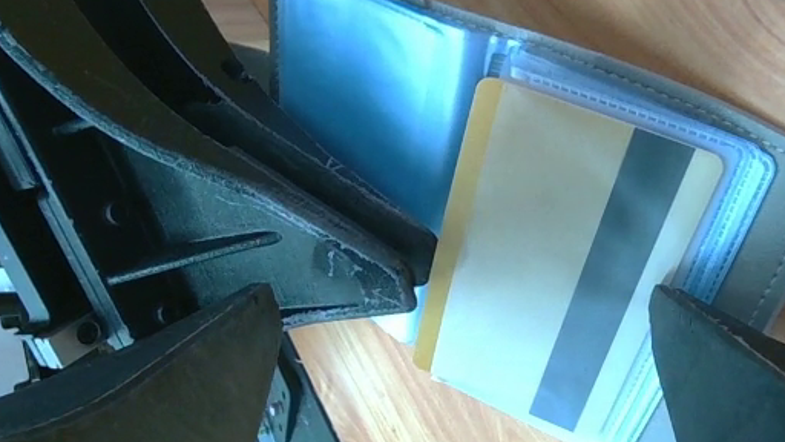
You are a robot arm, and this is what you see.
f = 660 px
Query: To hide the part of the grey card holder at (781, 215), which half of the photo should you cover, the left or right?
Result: right
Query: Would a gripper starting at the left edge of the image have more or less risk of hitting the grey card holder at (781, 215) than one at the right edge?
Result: less
